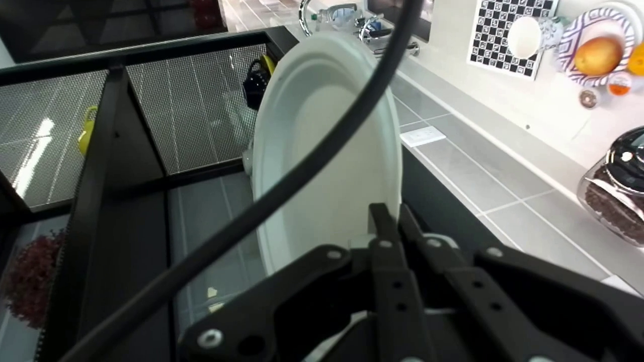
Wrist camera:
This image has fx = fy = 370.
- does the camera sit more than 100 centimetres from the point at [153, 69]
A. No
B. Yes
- A
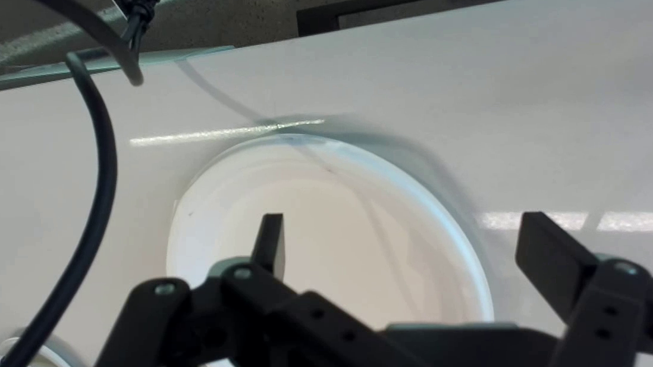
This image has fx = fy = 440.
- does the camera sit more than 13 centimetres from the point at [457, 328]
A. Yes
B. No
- B
